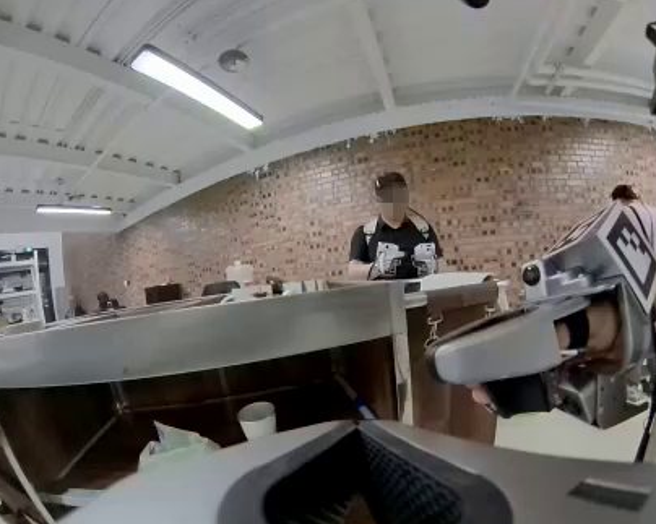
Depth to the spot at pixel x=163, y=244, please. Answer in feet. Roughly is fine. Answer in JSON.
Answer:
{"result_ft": 10}
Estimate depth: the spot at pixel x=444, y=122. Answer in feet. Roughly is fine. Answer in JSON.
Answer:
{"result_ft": 6}
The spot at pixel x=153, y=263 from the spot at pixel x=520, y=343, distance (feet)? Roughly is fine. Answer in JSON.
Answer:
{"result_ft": 13}
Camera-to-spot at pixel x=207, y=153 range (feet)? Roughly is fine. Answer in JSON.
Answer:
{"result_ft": 9}
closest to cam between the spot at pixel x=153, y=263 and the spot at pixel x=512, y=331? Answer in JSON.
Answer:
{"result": "spot at pixel x=512, y=331"}
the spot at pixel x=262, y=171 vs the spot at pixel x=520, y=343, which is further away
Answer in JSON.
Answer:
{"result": "spot at pixel x=262, y=171"}
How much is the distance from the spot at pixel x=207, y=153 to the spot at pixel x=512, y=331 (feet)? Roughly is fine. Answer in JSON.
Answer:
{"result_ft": 11}
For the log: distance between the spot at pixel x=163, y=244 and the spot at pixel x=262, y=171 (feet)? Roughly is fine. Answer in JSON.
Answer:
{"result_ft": 6}
